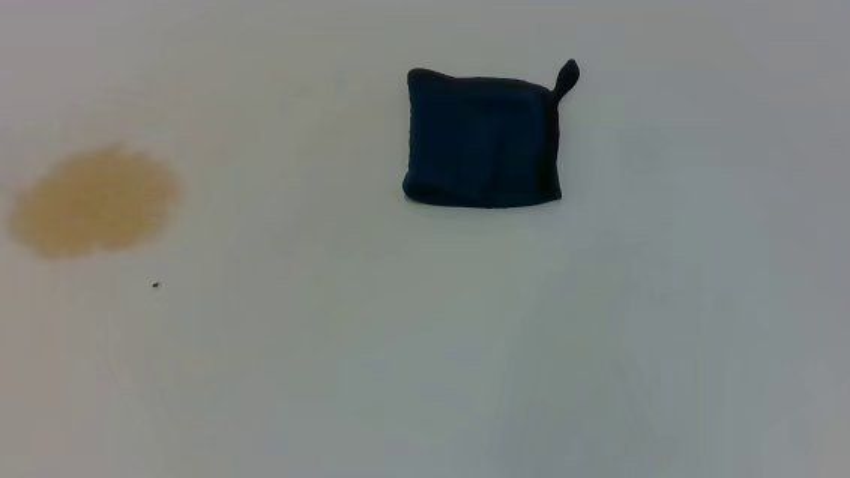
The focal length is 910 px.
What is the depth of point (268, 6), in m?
0.719
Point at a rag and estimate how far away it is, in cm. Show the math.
Position in the image: (482, 140)
Edges: (409, 129), (559, 135)
Size in the image = sqrt((559 - 409)^2 + (135 - 129)^2) = 150 px
Real size: about 10.5 cm
Depth = focal length * real size / size in the image = 910 * 10.5 / 150 = 63.7 cm
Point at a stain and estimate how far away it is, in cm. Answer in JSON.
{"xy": [95, 202], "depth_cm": 61.3}
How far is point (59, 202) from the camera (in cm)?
61.3
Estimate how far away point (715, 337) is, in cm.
55.3
